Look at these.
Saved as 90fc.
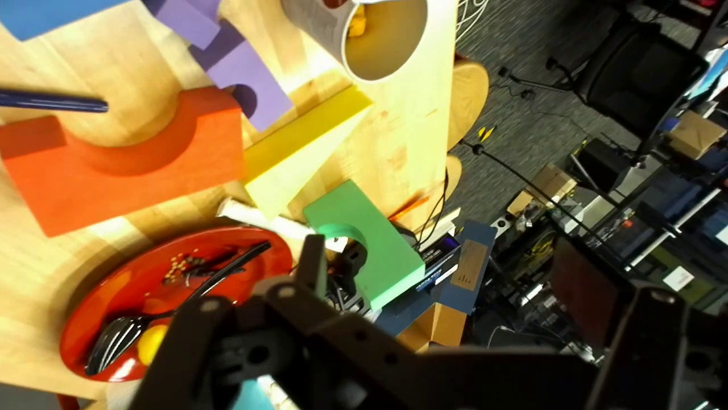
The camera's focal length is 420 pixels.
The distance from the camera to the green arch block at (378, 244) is 50 centimeters.
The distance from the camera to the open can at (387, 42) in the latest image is 34 centimeters.
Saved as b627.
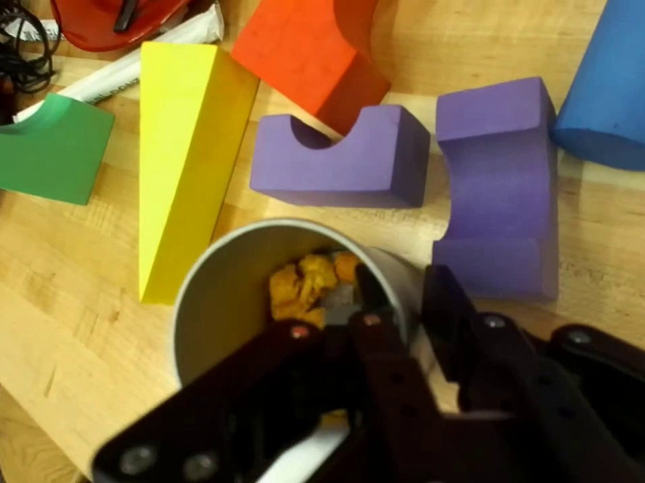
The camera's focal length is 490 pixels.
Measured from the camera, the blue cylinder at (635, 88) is 15 centimeters away.
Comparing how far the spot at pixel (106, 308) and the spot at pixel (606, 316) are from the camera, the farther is the spot at pixel (106, 308).
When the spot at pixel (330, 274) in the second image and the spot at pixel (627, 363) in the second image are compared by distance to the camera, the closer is the spot at pixel (627, 363) in the second image.
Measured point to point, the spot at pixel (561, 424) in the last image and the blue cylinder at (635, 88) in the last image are 12 centimeters apart.
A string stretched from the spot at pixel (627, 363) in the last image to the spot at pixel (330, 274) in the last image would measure 13 centimeters.
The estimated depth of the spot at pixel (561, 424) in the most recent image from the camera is 8 centimeters.
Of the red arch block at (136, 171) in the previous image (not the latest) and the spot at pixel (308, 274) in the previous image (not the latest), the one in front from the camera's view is the spot at pixel (308, 274) in the previous image (not the latest).
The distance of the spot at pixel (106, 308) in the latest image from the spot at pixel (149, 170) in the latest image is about 12 centimeters.
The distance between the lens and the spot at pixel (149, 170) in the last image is 29 centimeters.
